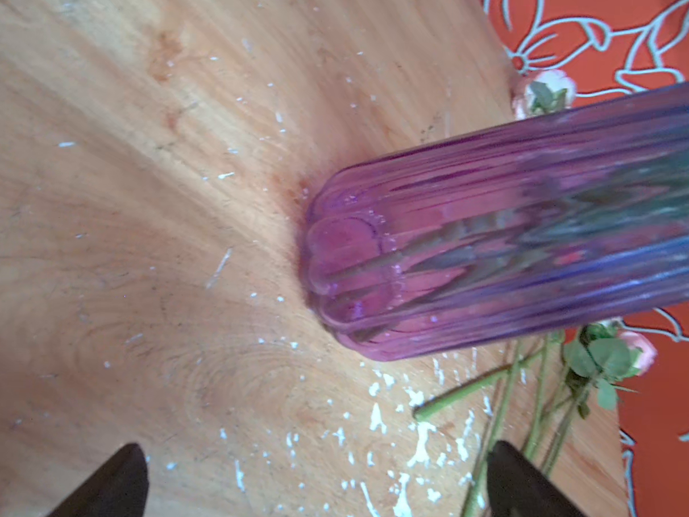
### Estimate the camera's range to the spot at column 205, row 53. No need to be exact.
The camera is 18 cm from the spot at column 205, row 53.

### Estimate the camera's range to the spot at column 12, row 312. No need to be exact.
The camera is 12 cm from the spot at column 12, row 312.

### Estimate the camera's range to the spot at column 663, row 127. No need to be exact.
The camera is 12 cm from the spot at column 663, row 127.

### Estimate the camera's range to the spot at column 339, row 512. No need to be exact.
The camera is 20 cm from the spot at column 339, row 512.

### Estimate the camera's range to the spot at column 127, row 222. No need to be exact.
The camera is 15 cm from the spot at column 127, row 222.

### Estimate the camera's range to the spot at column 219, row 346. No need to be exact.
The camera is 17 cm from the spot at column 219, row 346.

